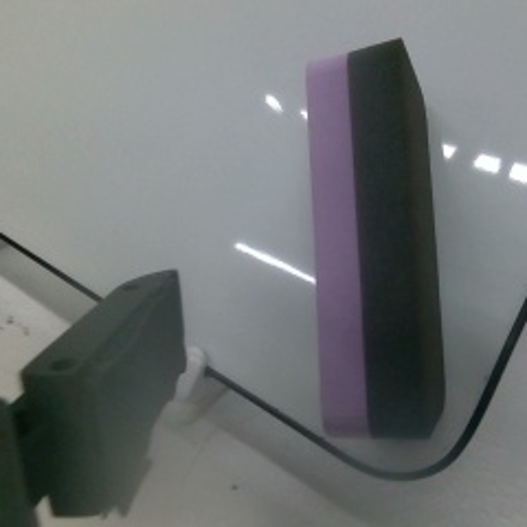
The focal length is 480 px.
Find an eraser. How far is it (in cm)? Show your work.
Pixel: (383, 385)
Edges: (366, 48), (384, 436)
Apparent size = √((384 − 366)² + (436 − 48)²) = 388 px
Real size ≈ 10.5 cm
Distance = focal length × real size ÷ apparent size = 480 × 10.5 ÷ 388 = 13.0 cm
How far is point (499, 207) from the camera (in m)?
0.16
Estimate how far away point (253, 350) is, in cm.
18.5
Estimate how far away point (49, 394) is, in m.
0.06
